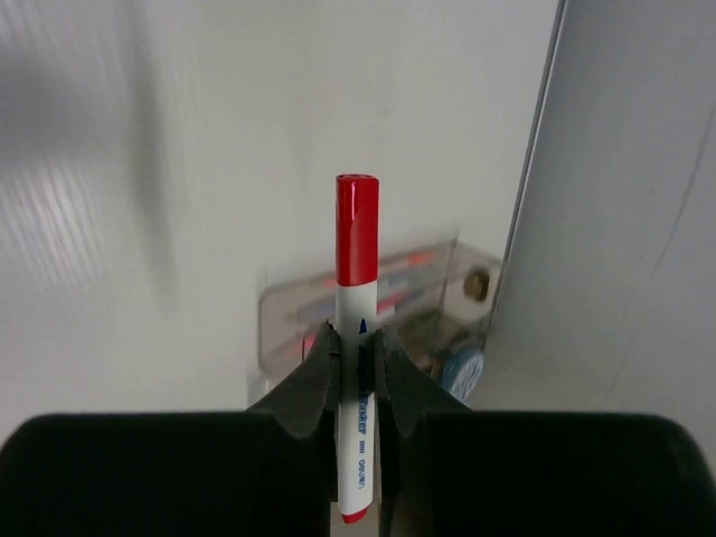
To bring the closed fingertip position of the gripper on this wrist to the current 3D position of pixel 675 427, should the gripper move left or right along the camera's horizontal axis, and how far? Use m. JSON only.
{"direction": "right", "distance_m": 0.027}

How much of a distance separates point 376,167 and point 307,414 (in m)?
0.29

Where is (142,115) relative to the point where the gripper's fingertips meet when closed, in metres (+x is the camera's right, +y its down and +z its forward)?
(-0.113, -0.103, 0.076)

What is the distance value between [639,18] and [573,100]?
0.09m

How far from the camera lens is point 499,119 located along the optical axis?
1.397 ft

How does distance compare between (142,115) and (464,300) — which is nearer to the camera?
(142,115)

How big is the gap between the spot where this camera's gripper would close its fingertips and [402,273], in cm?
27.1

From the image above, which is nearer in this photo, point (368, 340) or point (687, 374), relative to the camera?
point (368, 340)

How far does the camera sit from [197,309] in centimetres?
29.3

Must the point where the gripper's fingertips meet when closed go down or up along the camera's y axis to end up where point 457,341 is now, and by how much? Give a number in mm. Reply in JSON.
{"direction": "down", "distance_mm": 44}

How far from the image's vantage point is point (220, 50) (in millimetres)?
237

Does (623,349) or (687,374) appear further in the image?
(623,349)

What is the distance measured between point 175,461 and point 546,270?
610mm

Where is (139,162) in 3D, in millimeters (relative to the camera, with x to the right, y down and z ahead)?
(-121, -59, 233)

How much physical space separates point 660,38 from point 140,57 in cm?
45.7

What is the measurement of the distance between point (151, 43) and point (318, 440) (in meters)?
0.23

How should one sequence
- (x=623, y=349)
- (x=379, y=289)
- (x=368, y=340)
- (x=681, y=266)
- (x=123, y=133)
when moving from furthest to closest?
(x=623, y=349) → (x=681, y=266) → (x=379, y=289) → (x=123, y=133) → (x=368, y=340)

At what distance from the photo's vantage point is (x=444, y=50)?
34.3cm

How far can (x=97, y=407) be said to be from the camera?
0.27m

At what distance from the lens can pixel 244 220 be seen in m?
0.29

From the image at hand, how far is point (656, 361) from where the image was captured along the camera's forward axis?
51.3 cm

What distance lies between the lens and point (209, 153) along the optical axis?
0.26m

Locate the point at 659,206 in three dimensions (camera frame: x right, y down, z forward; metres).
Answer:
(0.311, -0.071, 0.461)

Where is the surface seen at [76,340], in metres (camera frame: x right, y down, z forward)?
(-0.165, 0.038, 0.249)

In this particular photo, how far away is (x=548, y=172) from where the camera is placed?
54.1 cm

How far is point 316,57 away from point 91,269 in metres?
0.18

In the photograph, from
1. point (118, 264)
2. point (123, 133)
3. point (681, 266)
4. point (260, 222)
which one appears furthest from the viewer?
point (681, 266)
